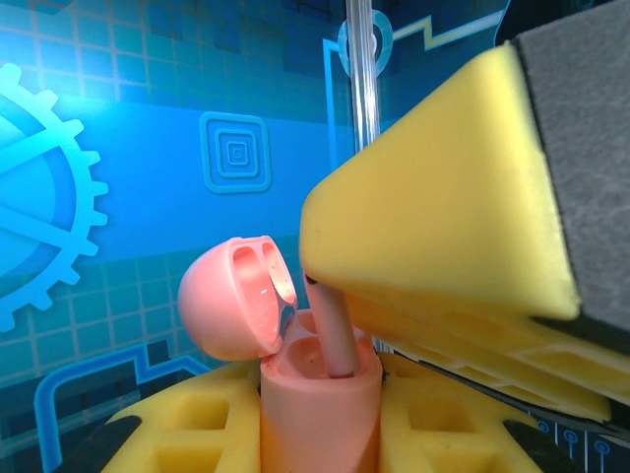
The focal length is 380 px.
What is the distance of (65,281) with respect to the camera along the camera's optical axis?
1.377 feet

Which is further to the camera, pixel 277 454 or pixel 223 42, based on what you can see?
pixel 223 42

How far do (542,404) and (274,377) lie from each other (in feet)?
0.185

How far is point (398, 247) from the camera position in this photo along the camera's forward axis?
0.046 metres

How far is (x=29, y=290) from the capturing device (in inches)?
15.63

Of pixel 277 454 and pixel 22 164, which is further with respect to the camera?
pixel 22 164

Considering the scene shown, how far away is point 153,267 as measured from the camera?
485 mm

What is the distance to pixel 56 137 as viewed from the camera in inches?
16.27

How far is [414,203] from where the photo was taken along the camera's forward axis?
0.151 ft

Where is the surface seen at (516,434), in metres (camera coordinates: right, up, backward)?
(0.032, -0.032, -0.060)

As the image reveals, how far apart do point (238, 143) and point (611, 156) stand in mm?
563

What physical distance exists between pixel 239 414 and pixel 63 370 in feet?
1.499

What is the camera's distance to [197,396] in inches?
2.78

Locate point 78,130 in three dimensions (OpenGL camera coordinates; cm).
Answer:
(-26.6, 11.8, -42.7)

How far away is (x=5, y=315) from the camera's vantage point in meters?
0.384

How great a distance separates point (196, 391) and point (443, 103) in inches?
2.52

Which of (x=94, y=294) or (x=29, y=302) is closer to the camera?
(x=29, y=302)

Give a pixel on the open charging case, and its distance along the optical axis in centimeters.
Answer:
[320, 394], 5.8 centimeters
